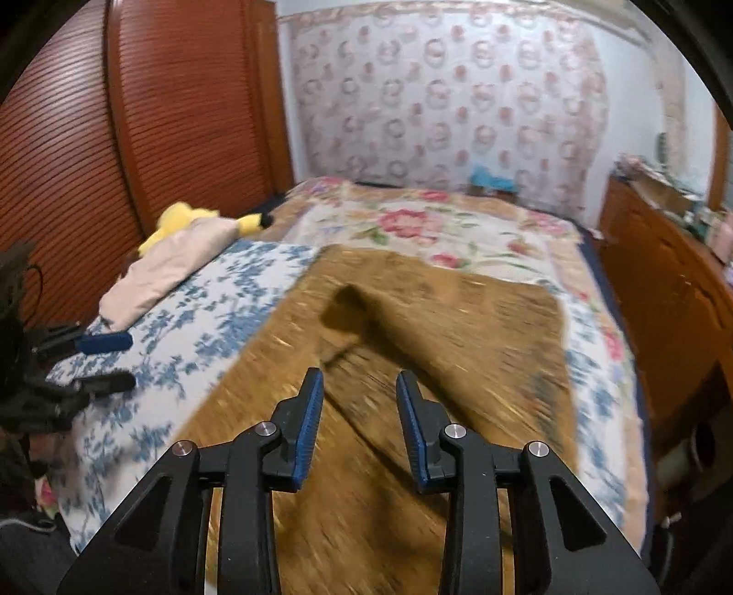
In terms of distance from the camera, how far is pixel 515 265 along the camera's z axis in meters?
0.797

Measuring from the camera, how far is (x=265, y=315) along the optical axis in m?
0.293

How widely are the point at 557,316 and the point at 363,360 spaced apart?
0.623ft

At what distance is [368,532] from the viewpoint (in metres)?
0.114

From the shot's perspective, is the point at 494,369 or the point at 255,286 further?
the point at 255,286

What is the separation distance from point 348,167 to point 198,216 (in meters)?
1.626

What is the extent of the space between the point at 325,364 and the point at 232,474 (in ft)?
0.489

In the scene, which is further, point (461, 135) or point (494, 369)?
point (461, 135)

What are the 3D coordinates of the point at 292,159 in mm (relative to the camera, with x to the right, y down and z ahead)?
(-564, -1210, 2098)

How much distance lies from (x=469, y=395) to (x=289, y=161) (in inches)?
92.70

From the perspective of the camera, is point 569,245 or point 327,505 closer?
point 327,505

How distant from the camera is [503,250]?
87.7cm

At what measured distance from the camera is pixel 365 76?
4.931 feet

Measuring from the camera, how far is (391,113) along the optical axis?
1.636m

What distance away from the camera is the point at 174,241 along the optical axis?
1.266ft

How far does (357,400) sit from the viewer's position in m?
0.173

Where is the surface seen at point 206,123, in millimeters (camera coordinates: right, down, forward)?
(-609, -716, 832)

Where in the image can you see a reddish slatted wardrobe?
(138, 137)
